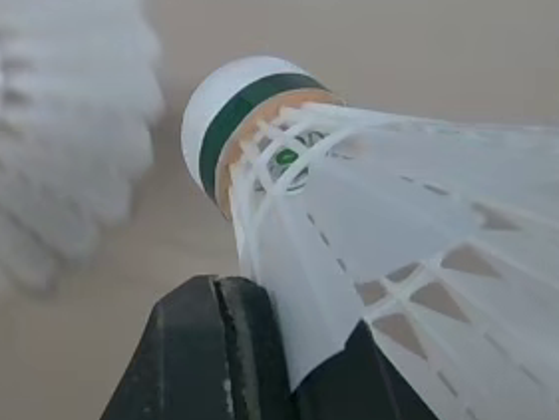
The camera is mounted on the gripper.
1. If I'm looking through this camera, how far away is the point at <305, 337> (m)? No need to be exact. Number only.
0.07
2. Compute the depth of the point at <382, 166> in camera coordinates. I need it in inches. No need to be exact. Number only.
4
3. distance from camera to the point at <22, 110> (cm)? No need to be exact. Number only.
17
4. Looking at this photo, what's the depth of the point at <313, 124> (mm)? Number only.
107
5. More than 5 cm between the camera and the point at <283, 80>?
yes
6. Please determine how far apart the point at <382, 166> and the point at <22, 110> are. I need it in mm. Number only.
94
